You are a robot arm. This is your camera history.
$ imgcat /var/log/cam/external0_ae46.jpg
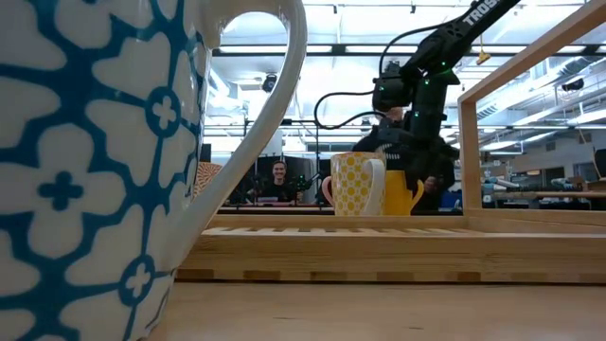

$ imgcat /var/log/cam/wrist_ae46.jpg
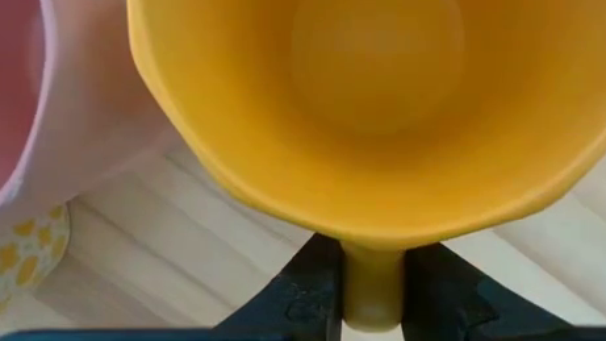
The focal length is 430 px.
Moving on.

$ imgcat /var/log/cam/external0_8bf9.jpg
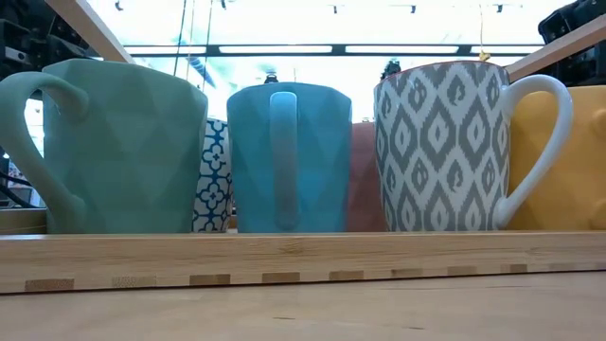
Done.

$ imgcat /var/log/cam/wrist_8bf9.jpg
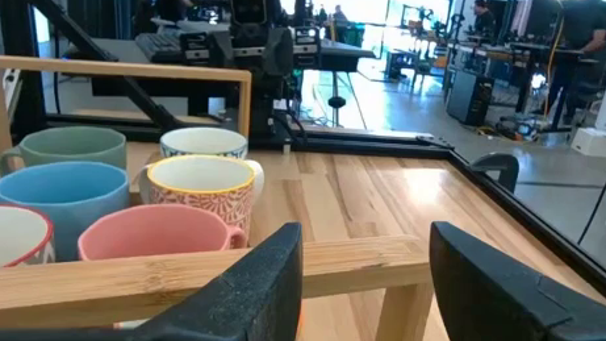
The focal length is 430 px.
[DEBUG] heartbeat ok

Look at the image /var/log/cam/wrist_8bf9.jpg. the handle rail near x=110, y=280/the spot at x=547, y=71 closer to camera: The handle rail near x=110, y=280.
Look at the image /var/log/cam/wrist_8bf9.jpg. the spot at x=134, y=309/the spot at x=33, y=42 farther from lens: The spot at x=33, y=42.
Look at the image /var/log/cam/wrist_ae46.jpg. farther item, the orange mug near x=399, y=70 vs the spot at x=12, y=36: The spot at x=12, y=36.
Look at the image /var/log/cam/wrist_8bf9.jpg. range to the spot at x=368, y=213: 54.9 cm.
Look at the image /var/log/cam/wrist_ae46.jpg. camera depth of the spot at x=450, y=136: 11.4 cm.
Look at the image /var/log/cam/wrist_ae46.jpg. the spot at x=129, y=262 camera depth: 19.3 cm.
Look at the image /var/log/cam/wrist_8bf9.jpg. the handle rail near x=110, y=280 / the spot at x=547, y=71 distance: 483.4 cm.
